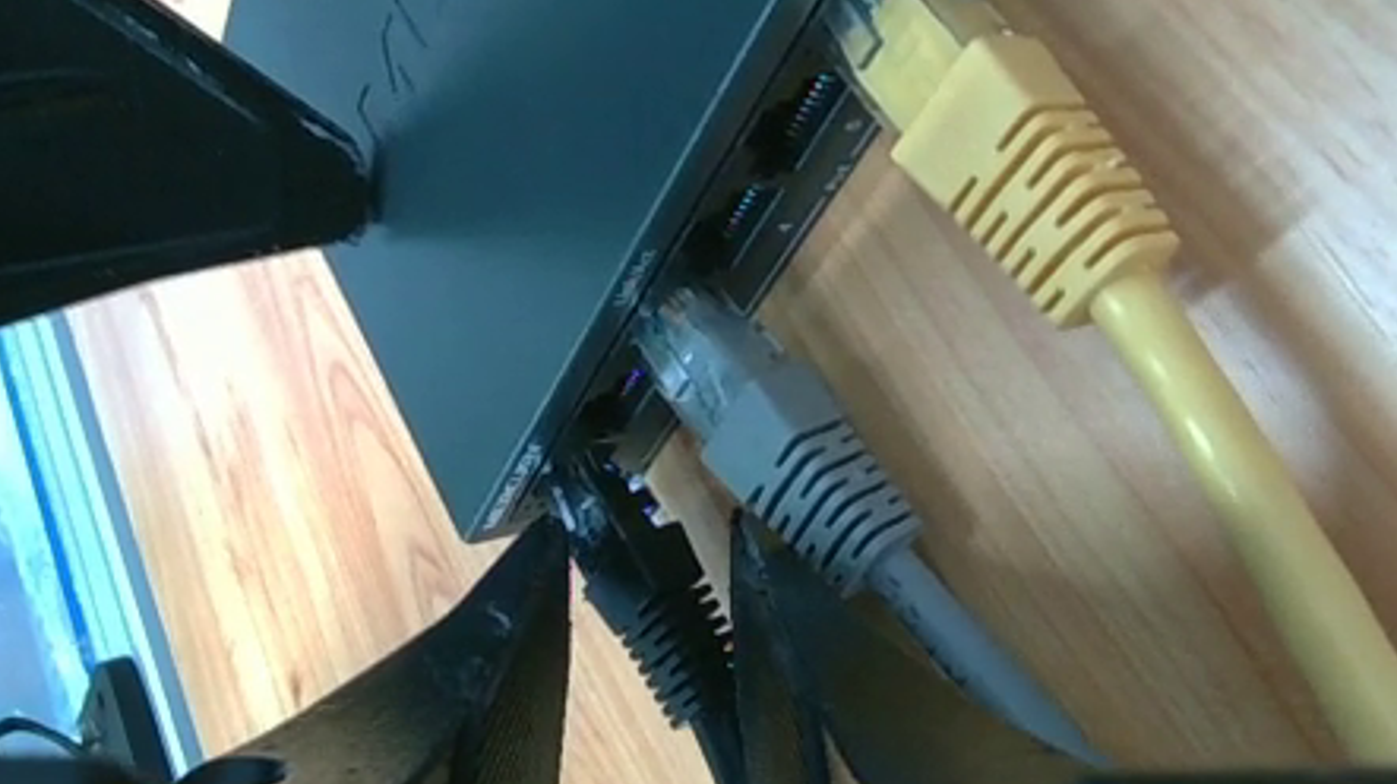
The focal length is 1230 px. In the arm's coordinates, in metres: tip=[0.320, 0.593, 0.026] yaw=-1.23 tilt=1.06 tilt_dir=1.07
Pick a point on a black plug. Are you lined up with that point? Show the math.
Black plug: pixel (662, 633)
Spot straight below the gripper: (653, 538)
Error right in the image ≈ 0.011 m
Error up in the image ≈ -0.007 m
Image right, in the arm's axes = (cos(yaw), sin(yaw)) = (cos(-1.23), sin(-1.23)) = (0.334, -0.942)
Image up, in the arm's axes = (-sin(yaw), cos(yaw)) = (0.942, 0.334)
Move = error right × image right + error up × image up = 0.011 × (0.334, -0.942) + (-0.007) × (0.942, 0.334) = (-0.003, -0.013) m
Goal = tip + move = (0.320, 0.593) + (-0.003, -0.013) = (0.317, 0.580) m
Distance to move = √((-0.003)² + (-0.013)²) = 0.013 m
Lined up (within 0.02 m)? 0.013 < 0.02, so yes
